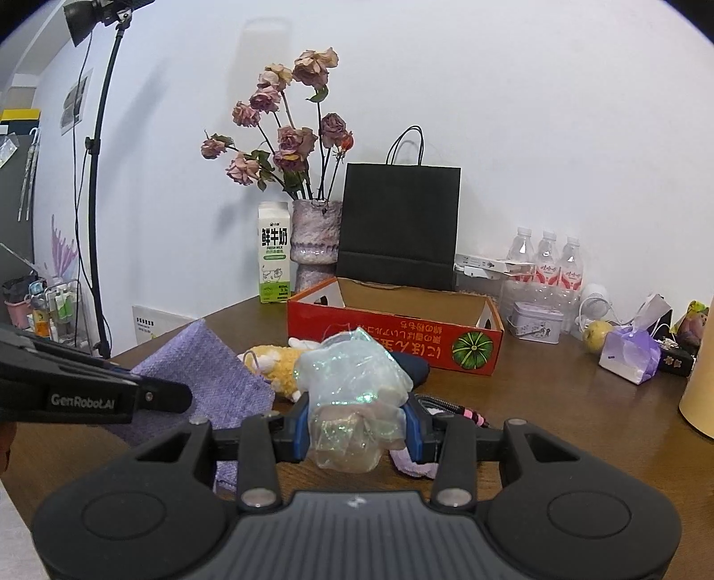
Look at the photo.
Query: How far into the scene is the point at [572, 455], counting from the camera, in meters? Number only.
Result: 0.065
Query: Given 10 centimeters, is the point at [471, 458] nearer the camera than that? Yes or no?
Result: Yes
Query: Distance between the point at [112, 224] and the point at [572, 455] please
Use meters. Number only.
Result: 1.611
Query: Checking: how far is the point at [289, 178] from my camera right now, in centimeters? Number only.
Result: 70.0
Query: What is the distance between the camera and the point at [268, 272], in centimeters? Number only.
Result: 73.3
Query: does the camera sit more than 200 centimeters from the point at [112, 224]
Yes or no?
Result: No
